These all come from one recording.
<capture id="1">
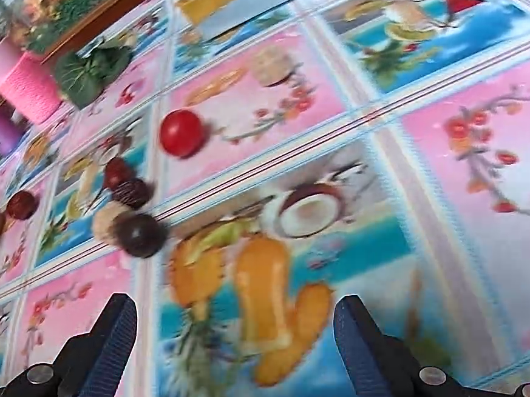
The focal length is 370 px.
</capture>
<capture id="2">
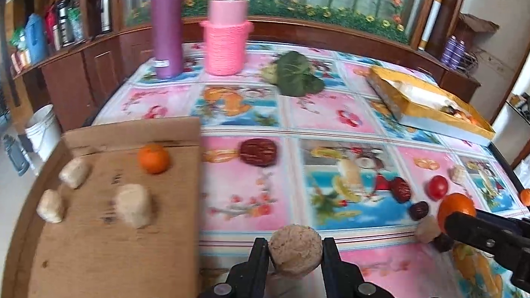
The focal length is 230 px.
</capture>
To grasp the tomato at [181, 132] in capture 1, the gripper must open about 32 mm.
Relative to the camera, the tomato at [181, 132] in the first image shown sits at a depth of 233 mm.
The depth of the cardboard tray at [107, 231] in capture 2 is 156 mm.
